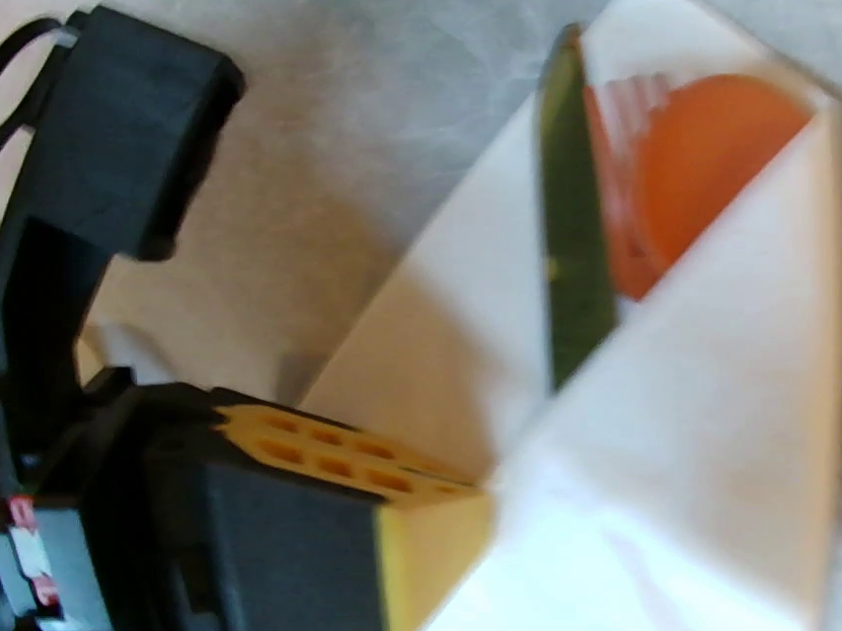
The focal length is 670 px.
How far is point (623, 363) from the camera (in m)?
0.143
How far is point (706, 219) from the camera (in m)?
0.132
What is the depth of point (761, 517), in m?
0.131
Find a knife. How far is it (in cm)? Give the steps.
Location: (574, 215)
Endpoints: (540, 210), (601, 206)
Span in pixels = sqrt((601 - 540)^2 + (210 - 206)^2) = 61 px
Real span ≈ 1.4 cm
Depth = focal length * real span / span in pixels = 670 * 1.4 / 61 = 15.4 cm
